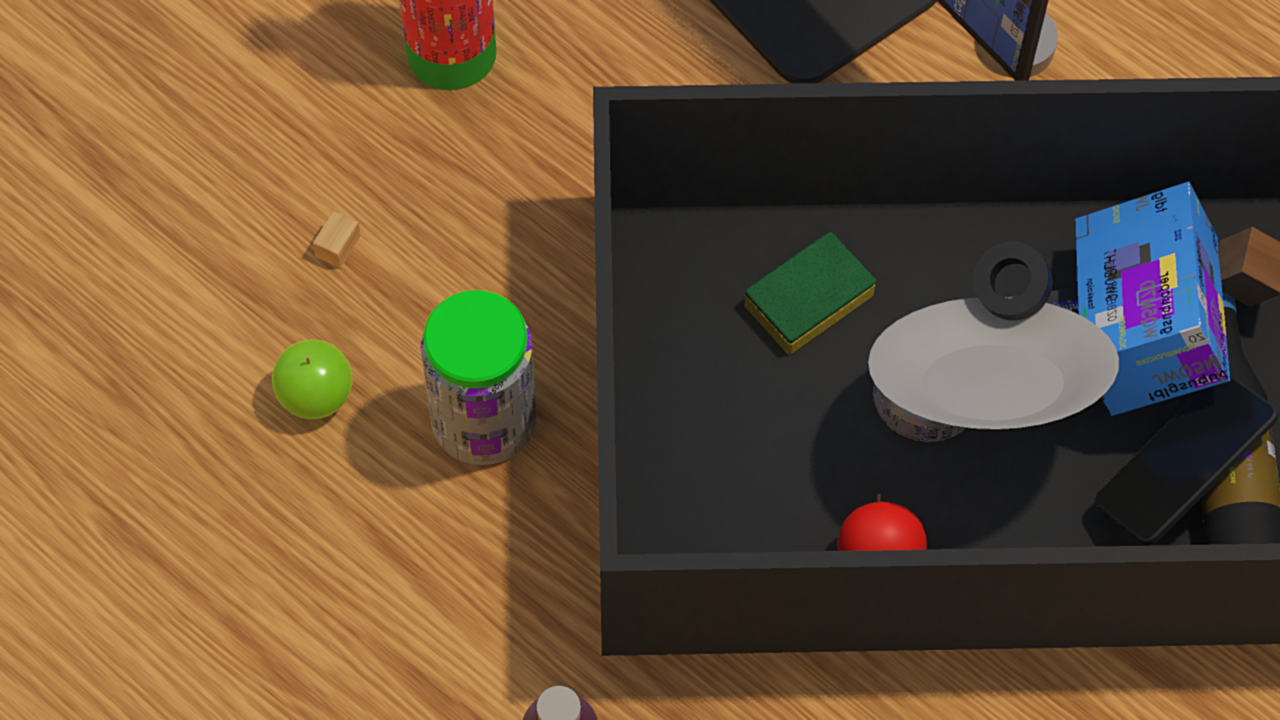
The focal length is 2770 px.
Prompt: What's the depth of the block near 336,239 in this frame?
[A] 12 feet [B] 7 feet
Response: [B]

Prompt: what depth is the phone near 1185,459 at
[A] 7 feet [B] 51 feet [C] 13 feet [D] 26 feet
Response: [A]

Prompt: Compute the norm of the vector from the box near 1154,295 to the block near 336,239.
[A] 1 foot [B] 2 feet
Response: [B]

